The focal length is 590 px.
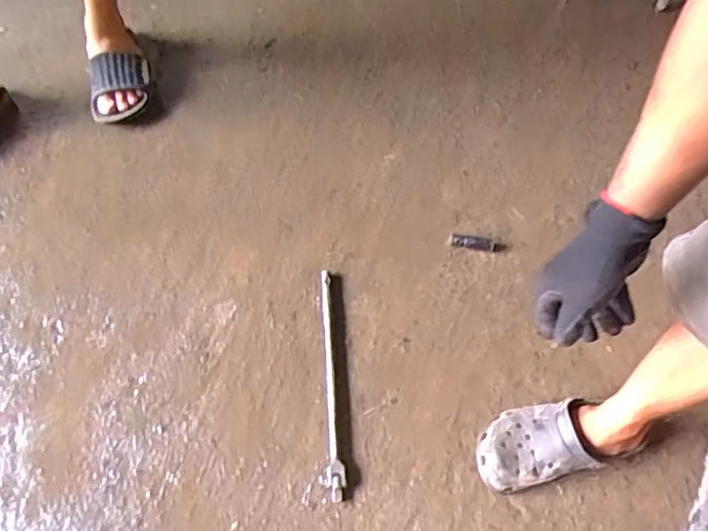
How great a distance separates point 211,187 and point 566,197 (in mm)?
675

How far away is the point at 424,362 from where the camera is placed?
3.228ft

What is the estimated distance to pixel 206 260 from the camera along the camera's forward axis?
1059 millimetres

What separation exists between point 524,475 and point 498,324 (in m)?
0.260

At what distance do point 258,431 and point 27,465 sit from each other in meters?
0.344

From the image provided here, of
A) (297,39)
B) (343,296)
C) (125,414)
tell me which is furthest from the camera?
(297,39)

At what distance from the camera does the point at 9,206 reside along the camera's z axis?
43.06 inches

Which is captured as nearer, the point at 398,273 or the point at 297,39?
the point at 398,273

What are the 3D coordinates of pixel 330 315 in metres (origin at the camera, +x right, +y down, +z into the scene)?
(-0.041, 0.085, 1.013)

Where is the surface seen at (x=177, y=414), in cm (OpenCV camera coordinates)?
(-27.5, 23.2, 92.4)

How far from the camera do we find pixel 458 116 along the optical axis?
1.248 m

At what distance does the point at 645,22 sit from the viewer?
137.5 centimetres

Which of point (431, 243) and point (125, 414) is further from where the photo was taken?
point (431, 243)

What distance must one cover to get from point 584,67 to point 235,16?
818 millimetres

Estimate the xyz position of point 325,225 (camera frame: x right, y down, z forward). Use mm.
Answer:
(-53, -74, 1097)

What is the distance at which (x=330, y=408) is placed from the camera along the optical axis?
93.4cm

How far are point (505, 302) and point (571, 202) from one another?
0.817ft

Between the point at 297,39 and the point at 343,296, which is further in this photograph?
the point at 297,39

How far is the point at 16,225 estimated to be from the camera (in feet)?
3.531

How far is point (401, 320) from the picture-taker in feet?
3.348

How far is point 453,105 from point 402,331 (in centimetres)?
53.5

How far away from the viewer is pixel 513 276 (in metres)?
1.064

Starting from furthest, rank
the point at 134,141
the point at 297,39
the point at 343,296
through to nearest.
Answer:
1. the point at 297,39
2. the point at 134,141
3. the point at 343,296
